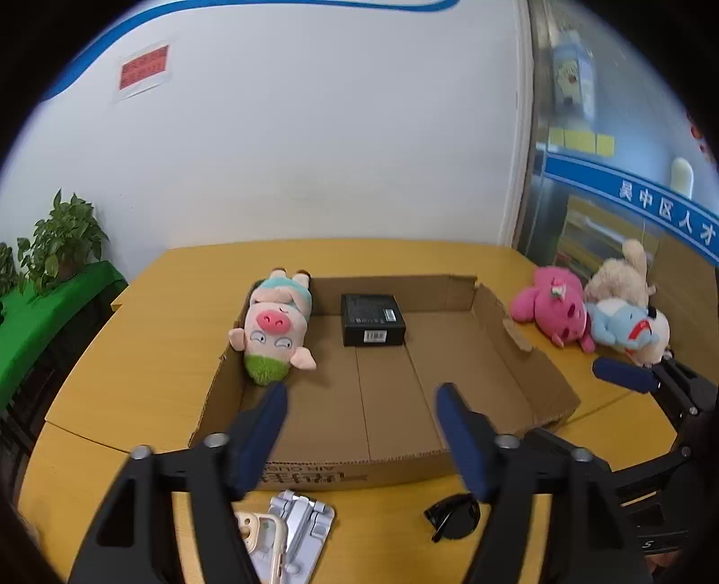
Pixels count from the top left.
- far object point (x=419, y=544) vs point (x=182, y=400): Point (x=182, y=400).
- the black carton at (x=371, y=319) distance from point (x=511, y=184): 87.3 cm.
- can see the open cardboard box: YES.
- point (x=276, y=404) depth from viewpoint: 9.7 cm.
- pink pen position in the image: No pink pen in this image.
